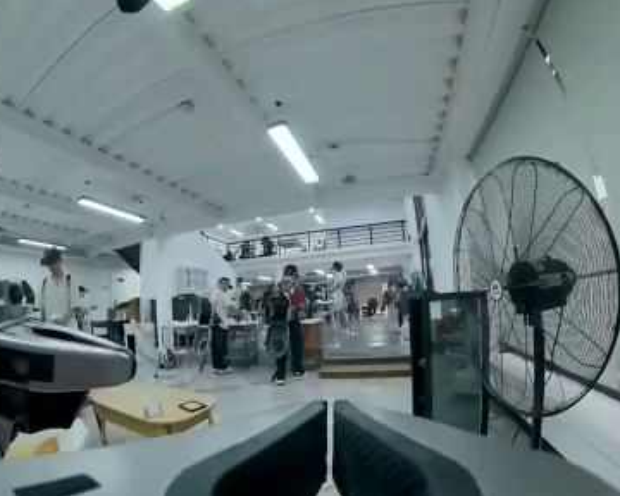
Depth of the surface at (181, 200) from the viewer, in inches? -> 157.5 inches.
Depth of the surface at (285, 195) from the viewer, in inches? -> 169.6 inches.
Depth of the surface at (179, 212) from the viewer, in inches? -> 177.0 inches.
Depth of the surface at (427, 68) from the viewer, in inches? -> 74.3 inches.
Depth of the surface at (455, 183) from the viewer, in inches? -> 109.7 inches.
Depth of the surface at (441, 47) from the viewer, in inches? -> 65.2 inches.
